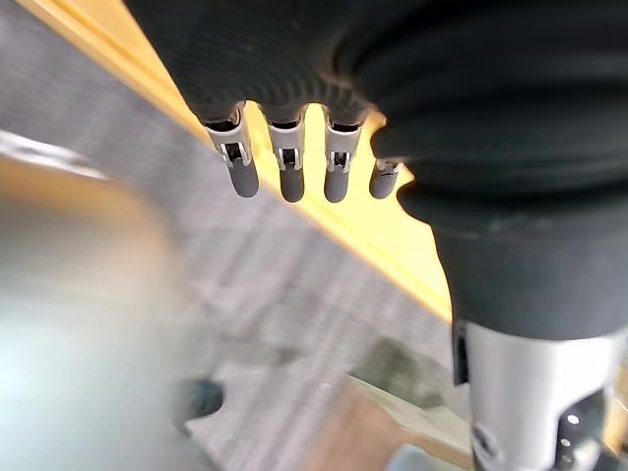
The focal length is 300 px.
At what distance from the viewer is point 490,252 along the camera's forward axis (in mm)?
54

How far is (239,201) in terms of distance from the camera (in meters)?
0.506

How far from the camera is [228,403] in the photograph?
55.2 cm

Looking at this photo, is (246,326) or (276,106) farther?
(246,326)

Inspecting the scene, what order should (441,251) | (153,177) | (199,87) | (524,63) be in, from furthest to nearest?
(153,177) → (199,87) → (441,251) → (524,63)

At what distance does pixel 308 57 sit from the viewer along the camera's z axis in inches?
2.73

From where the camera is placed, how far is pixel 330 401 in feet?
2.137

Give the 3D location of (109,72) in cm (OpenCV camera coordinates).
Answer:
(-27.4, -21.9, 41.6)

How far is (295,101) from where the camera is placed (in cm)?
9.3

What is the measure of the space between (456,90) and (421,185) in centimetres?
2.1

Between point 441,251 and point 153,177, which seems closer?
point 441,251

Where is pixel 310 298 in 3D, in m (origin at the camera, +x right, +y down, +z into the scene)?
(-0.007, 0.127, 0.597)

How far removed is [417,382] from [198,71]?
86.4cm

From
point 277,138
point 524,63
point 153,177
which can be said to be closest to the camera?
point 524,63

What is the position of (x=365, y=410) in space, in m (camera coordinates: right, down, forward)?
(0.104, 0.352, 0.587)

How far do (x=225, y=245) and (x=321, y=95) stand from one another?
0.450 m

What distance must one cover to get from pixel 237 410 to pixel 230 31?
0.636 m

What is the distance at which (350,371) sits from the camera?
66.7 centimetres

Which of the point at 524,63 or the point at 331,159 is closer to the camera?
the point at 524,63

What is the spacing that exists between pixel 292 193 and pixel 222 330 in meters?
0.423

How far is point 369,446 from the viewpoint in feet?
1.737

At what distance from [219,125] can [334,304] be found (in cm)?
53.6

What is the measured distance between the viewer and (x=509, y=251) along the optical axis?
0.170 ft
